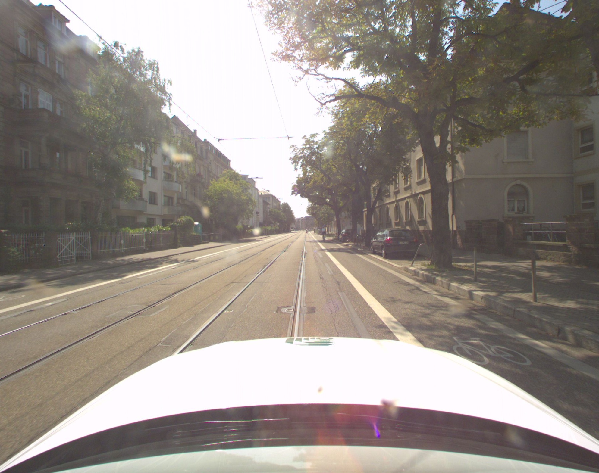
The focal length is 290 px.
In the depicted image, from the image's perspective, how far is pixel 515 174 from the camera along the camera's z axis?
51.3 feet

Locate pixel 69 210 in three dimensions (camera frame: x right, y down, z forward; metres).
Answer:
(-16.49, -1.90, 21.24)

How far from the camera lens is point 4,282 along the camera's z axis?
9472 mm

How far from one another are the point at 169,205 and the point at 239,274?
31.2m

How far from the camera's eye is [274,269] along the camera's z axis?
37.5 ft

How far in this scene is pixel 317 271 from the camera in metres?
10.5

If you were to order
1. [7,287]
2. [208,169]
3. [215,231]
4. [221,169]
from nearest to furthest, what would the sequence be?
1. [7,287]
2. [215,231]
3. [208,169]
4. [221,169]

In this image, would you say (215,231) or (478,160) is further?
(215,231)

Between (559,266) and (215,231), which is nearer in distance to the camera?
(559,266)

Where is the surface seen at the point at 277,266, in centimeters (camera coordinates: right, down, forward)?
(-90, 120, 1196)

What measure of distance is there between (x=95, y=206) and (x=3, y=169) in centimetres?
594

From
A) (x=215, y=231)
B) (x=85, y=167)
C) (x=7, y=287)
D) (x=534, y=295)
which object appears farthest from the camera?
(x=215, y=231)

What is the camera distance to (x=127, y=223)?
101 ft

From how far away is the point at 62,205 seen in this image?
18.8 m

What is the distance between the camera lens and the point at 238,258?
15967mm

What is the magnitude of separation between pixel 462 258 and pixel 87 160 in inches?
920

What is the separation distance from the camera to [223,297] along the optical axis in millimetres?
6843

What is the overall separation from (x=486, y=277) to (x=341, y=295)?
14.5 ft

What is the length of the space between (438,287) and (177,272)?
8.91 metres

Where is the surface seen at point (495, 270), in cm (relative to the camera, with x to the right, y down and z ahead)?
(596, 101, 880)

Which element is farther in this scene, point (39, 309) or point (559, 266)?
point (559, 266)

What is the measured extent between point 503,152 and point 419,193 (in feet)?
22.3

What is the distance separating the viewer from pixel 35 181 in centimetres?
1734
